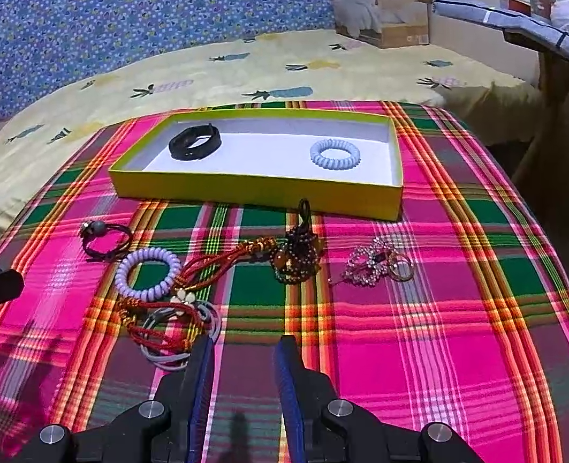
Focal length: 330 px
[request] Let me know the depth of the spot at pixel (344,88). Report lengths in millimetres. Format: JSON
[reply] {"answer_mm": 751}
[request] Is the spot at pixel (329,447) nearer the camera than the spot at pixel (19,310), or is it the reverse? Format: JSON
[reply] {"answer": "spot at pixel (329,447)"}
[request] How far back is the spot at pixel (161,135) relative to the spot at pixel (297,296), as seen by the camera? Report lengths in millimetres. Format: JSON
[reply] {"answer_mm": 173}
